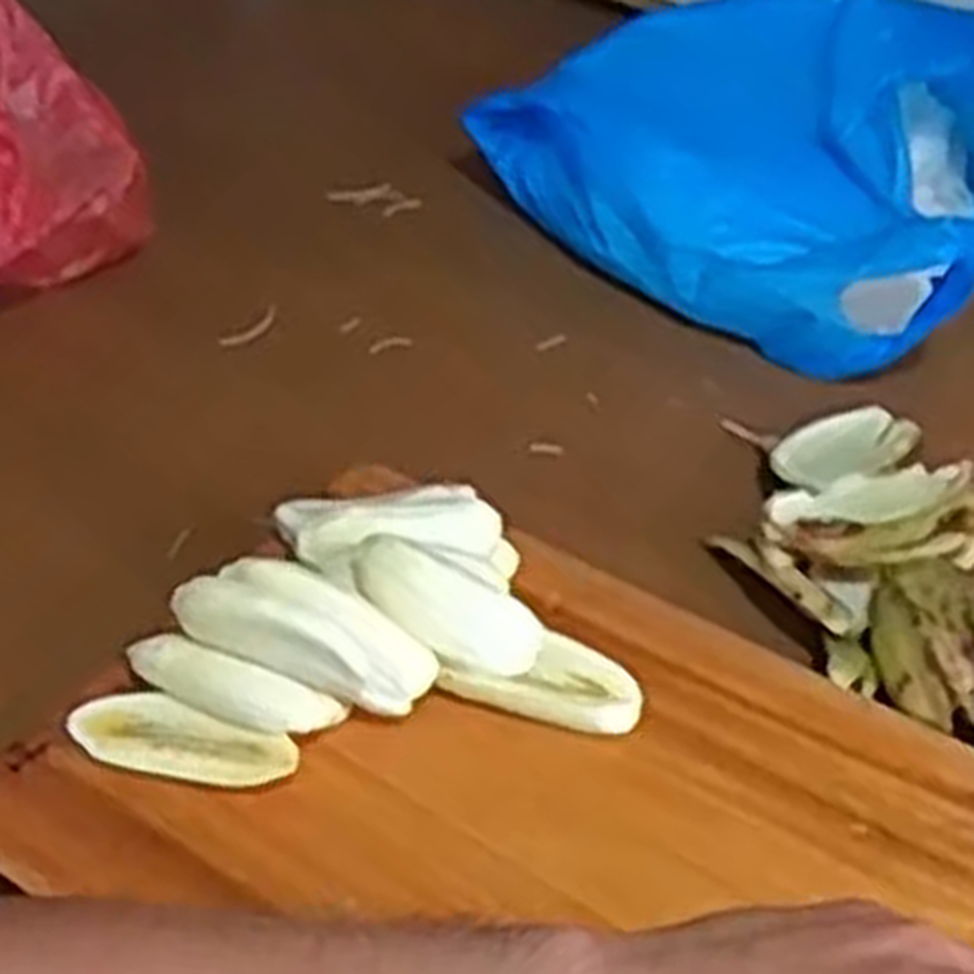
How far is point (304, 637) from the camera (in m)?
0.560
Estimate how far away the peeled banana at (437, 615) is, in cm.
58.8
